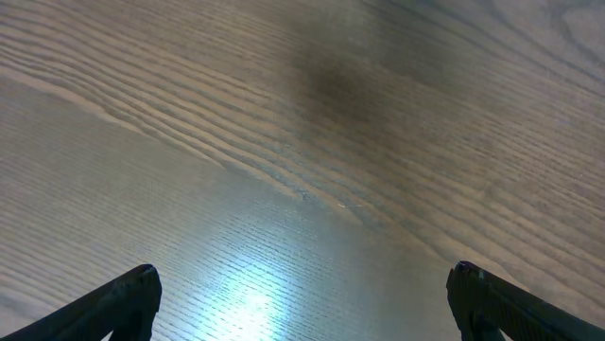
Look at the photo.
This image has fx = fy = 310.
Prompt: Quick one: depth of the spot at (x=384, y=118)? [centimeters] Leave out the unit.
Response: 28.6

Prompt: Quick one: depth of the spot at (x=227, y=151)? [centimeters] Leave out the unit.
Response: 28.7

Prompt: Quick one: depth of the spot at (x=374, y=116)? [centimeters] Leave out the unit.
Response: 28.7

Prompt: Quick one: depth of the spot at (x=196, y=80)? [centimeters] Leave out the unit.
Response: 29.0

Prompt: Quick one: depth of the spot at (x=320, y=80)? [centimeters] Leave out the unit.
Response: 28.9

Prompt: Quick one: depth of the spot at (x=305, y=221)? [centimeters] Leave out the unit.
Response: 28.2

